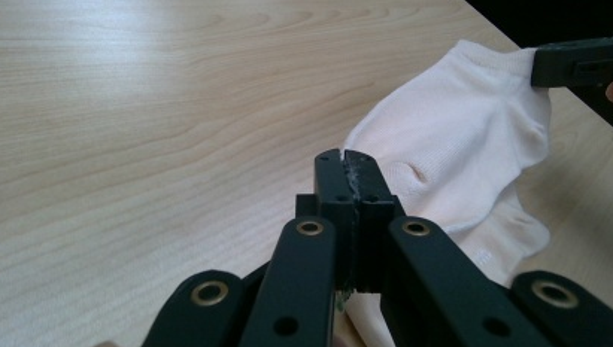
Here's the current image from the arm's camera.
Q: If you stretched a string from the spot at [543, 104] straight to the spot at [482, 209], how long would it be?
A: 0.103 meters
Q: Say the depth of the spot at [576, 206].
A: 0.276 meters
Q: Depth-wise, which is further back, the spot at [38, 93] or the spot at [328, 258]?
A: the spot at [38, 93]
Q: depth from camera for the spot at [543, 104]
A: 0.198 meters
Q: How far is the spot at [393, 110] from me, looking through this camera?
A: 0.151 meters
